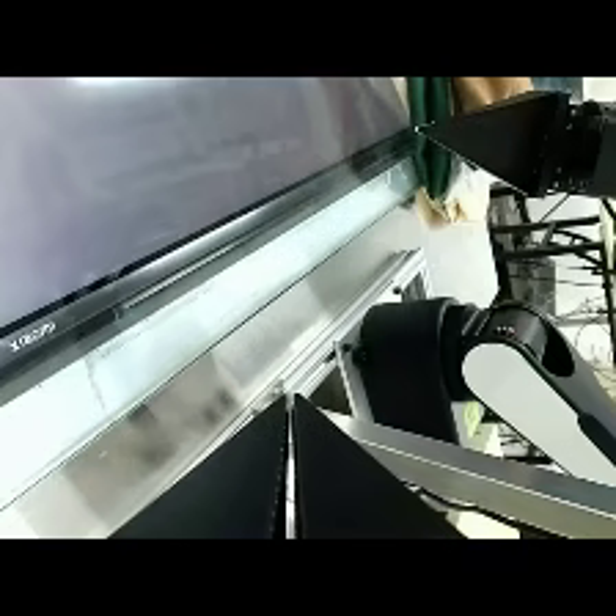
Measured point to point, the surface at (111, 237) and the surface at (215, 298) are 93 millimeters apart.
The surface at (391, 111) sits deeper in the scene than the surface at (334, 196), by 122 millimeters.
Along the camera's viewing axis, the surface at (435, 224) is 838 millimeters out.
In camera coordinates, the surface at (141, 169) has a depth of 384 millimeters.
In this photo, of the surface at (215, 298) and the surface at (26, 171), the one closer to the camera is the surface at (26, 171).
Looking through the camera, the surface at (111, 237) is about 361 millimeters away.
